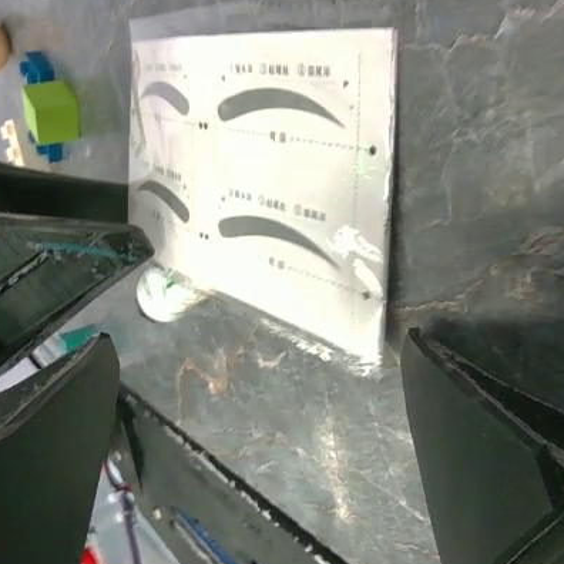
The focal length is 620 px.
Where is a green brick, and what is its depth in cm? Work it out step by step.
Location: (49, 98)
Edges: (47, 81), (56, 142)
Span in pixels = sqrt((56 - 47)**2 + (142 - 81)**2) = 62 px
True span ~ 3.3 cm
Depth = focal length * true span / span in pixels = 620 * 3.3 / 62 = 33.0 cm
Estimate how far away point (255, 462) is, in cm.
26.4
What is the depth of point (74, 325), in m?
0.518
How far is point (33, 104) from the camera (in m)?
0.334
